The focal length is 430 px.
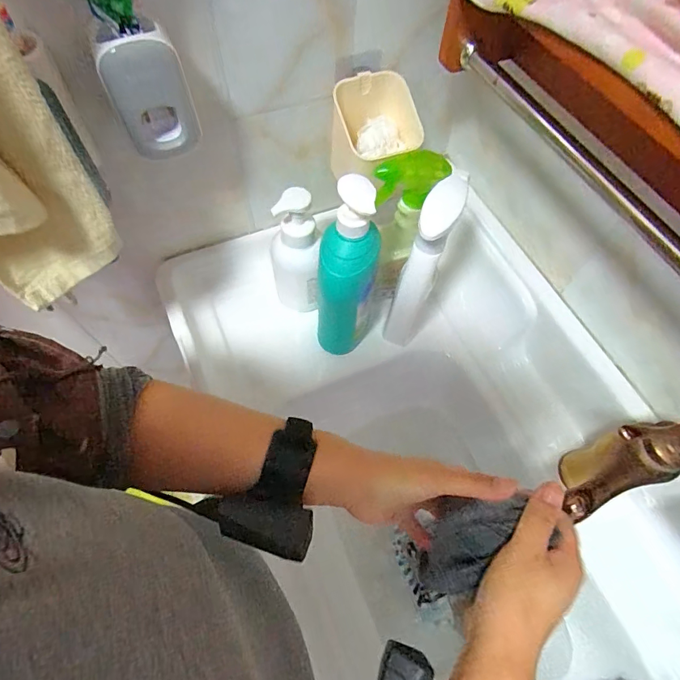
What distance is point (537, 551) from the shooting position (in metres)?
0.30

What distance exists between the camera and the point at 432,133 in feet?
2.11

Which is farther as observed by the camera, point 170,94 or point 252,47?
point 252,47

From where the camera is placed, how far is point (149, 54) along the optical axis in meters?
0.36

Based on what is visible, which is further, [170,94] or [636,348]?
[636,348]

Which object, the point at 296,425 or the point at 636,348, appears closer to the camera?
the point at 296,425

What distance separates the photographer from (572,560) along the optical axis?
1.013 feet

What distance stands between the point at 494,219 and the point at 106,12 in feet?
1.62

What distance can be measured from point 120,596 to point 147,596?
12mm

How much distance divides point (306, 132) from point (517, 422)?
484mm

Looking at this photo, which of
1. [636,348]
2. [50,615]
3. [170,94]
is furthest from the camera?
[636,348]

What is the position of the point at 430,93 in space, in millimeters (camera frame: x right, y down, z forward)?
(125, -340, 586)

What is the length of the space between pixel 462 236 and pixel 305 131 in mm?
267

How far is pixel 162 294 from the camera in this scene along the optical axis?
2.045 ft

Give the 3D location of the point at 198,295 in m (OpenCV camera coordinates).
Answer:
(-0.214, -0.067, 0.643)

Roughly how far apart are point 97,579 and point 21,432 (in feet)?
0.31

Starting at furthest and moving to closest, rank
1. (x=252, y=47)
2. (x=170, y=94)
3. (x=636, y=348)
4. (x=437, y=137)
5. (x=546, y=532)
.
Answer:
(x=437, y=137) → (x=636, y=348) → (x=252, y=47) → (x=170, y=94) → (x=546, y=532)

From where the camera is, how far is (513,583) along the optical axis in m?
0.29

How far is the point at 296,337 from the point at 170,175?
0.28 m

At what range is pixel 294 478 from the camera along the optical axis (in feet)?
1.07

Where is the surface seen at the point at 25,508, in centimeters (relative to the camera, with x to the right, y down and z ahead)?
(-13.4, 7.2, 18.2)

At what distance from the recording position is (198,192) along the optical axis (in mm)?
591

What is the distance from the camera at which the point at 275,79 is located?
19.58 inches
